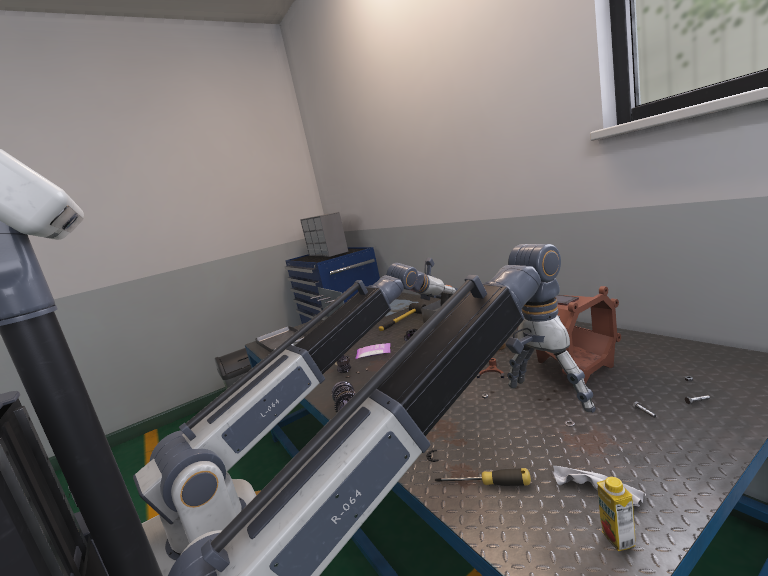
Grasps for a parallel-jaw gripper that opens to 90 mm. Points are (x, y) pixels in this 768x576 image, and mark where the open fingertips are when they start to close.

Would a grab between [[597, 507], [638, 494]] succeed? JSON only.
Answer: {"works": true}

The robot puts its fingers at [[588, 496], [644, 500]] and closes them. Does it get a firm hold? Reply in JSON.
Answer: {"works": true}

